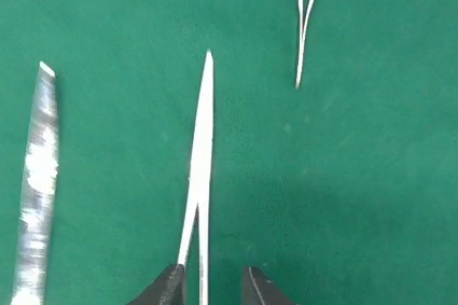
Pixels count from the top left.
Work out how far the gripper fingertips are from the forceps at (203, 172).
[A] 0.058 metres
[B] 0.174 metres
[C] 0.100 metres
[A]
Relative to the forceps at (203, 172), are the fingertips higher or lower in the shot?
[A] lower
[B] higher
[A]
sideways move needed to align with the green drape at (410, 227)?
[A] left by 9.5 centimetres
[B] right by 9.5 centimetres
[B]
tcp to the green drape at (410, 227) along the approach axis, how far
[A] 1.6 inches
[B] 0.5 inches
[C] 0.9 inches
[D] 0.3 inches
[A]
